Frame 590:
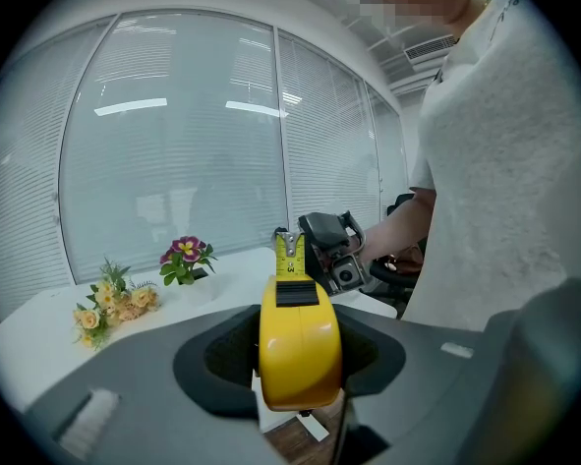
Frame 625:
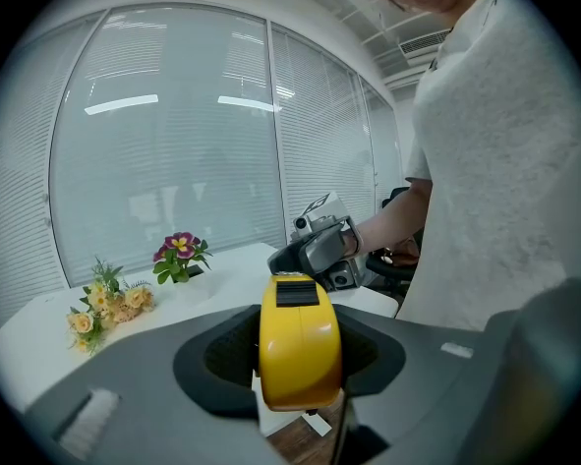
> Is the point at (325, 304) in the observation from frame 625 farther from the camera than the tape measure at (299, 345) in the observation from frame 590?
Yes.
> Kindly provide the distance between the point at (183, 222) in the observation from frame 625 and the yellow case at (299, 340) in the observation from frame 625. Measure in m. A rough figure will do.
0.63 m.
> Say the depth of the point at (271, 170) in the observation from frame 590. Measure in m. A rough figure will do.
0.70 m.
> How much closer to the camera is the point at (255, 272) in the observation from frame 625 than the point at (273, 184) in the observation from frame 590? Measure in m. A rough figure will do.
0.31 m.
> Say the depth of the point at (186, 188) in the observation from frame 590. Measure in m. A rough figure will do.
0.51 m.
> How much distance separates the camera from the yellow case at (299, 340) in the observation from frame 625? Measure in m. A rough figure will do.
0.07 m.
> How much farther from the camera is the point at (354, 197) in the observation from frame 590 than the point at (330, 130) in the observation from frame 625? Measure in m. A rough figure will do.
0.18 m.
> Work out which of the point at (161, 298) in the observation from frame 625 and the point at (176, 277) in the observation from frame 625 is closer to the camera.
The point at (176, 277) in the observation from frame 625.
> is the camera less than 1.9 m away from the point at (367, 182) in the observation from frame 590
Yes.
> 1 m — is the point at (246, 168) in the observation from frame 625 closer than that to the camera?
Yes.
